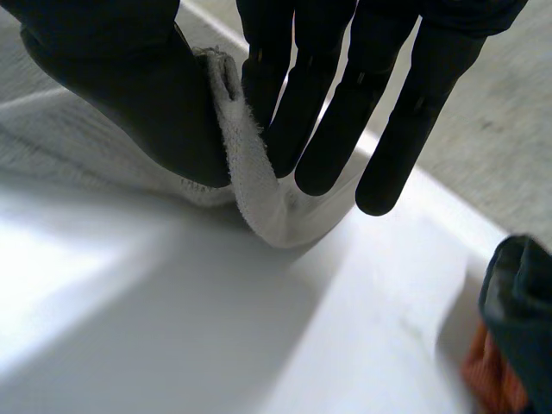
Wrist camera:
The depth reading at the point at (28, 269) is 13.2 cm.
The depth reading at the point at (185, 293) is 15.9 cm.
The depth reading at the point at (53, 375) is 11.1 cm.
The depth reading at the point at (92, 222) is 16.3 cm.
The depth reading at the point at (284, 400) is 14.4 cm.
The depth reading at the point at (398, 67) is 50.8 cm.
